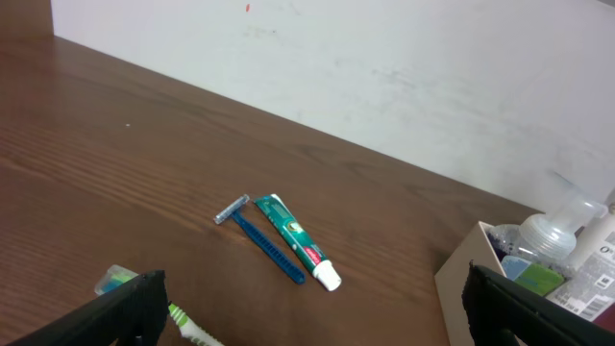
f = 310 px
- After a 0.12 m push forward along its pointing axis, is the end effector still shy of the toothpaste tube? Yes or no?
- yes
